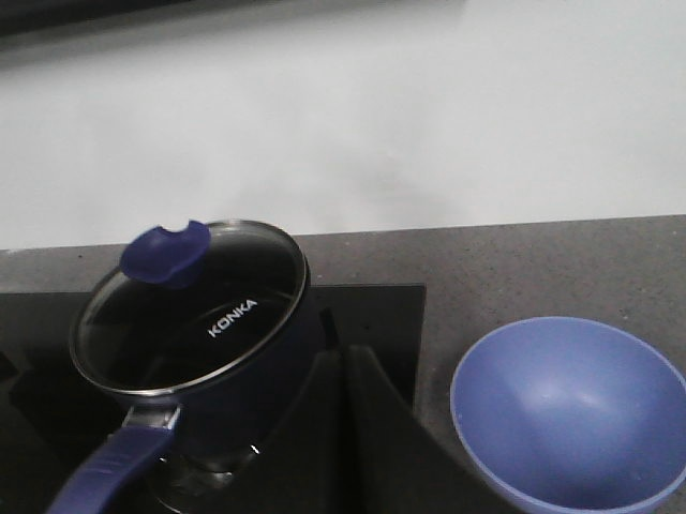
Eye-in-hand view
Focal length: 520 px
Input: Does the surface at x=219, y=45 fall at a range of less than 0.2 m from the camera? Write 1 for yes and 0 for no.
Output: 0
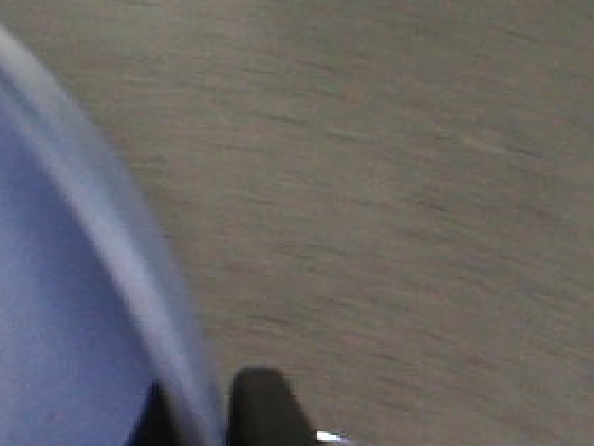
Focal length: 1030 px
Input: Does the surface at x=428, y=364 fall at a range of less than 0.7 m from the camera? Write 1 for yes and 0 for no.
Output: 1
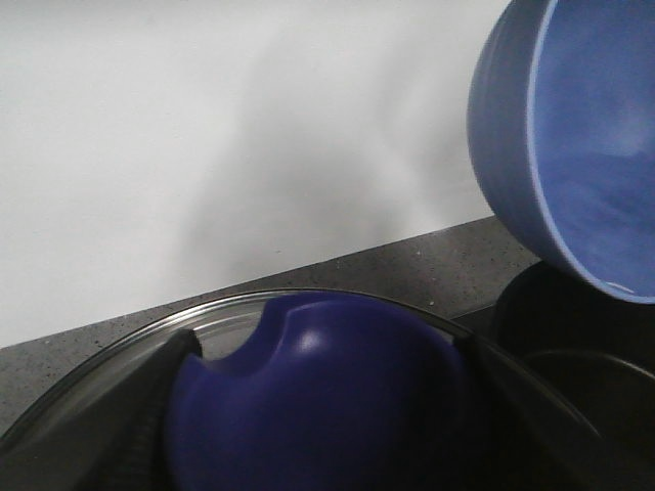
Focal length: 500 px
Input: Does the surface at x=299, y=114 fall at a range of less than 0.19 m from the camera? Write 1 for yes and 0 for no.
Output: 0
